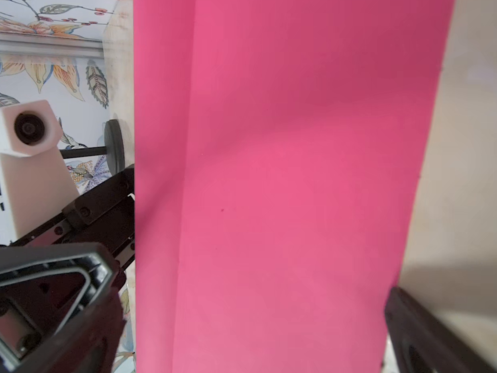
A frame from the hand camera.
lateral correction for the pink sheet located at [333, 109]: Right.
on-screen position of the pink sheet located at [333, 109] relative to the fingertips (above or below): Above.
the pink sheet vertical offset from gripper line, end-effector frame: 5.8 centimeters up.
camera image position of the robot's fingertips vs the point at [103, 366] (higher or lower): Higher.
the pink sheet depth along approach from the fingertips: 3.2 centimeters.
